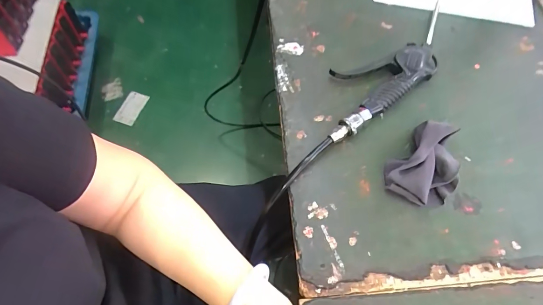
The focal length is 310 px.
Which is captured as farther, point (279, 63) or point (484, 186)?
point (279, 63)

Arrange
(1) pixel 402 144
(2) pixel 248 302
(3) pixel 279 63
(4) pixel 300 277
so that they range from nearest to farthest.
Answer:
(2) pixel 248 302 < (4) pixel 300 277 < (1) pixel 402 144 < (3) pixel 279 63

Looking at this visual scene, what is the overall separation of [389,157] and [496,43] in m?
0.232

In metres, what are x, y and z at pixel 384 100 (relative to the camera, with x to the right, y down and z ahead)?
(0.132, -0.061, 0.361)

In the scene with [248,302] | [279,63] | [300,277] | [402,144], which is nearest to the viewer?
[248,302]

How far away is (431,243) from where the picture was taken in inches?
12.43

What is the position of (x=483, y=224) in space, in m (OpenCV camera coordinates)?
(0.221, 0.075, 0.322)

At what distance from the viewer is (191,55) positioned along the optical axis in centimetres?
119.6

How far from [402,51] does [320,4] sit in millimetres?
129

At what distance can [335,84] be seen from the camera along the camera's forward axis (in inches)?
15.29

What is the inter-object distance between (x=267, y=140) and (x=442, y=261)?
0.852 metres

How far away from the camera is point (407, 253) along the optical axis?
313mm

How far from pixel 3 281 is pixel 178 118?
109.1 centimetres

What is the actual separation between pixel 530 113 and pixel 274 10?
35.1 centimetres

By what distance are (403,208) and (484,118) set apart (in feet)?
0.515

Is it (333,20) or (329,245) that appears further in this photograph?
(333,20)

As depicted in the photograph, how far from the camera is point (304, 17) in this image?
432 mm

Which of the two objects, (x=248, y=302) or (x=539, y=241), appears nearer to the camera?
(x=248, y=302)

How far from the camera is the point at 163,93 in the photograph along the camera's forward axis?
1201 millimetres

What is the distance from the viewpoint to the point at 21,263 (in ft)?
0.558

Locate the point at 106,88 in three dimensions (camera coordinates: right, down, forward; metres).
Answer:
(-0.625, -0.242, 1.169)

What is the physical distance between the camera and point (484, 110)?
375 millimetres

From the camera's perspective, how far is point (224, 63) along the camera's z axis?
121.9 cm
